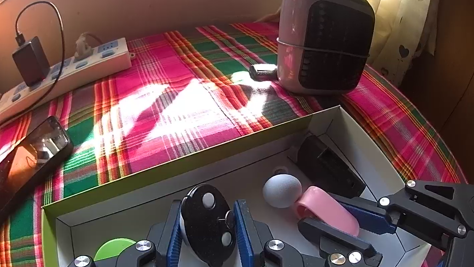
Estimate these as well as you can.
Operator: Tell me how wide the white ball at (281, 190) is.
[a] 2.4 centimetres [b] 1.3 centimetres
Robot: a
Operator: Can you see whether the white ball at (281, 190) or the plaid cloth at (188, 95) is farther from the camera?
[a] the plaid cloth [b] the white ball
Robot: a
